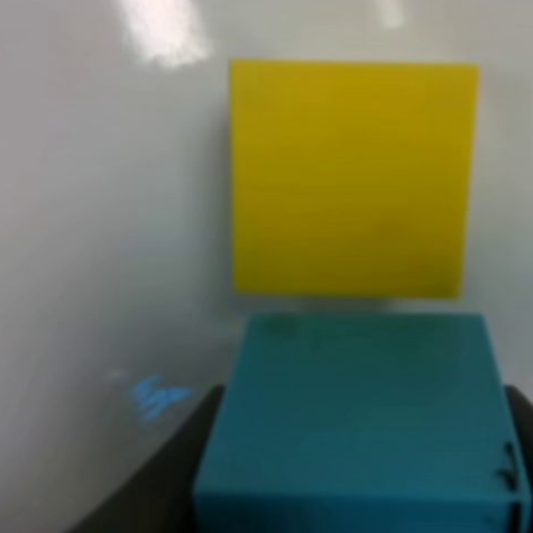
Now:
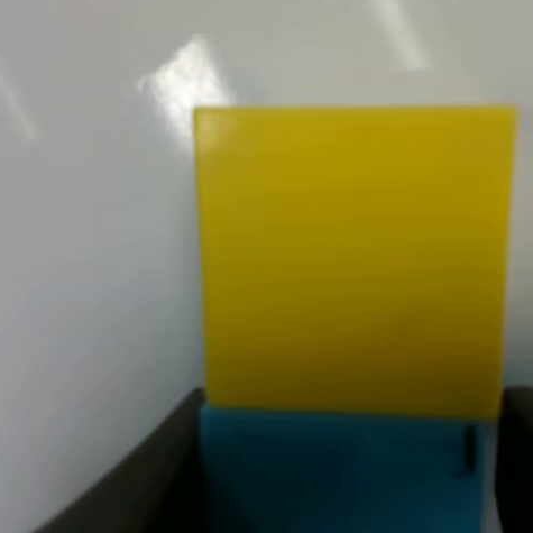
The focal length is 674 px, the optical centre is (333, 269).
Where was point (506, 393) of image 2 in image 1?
on the gripper
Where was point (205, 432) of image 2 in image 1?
on the gripper
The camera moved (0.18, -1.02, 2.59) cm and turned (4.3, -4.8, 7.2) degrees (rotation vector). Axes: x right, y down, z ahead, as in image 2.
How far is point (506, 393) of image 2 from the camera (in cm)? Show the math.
Match in image 1: it moves with the camera, so can't triangulate
Depth ≈ 11.2 cm
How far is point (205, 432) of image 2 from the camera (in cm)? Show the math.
Match in image 1: it moves with the camera, so can't triangulate
Depth ≈ 10.0 cm
